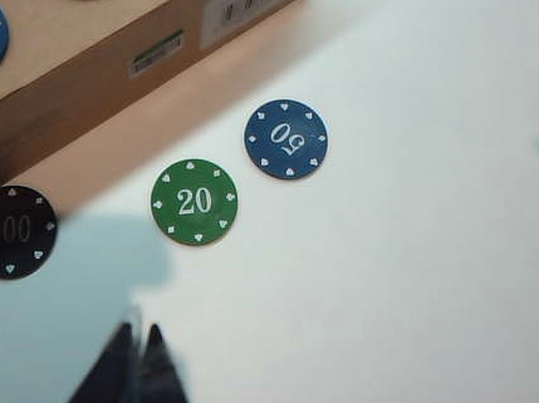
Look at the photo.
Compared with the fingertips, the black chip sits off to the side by 3 inches left.
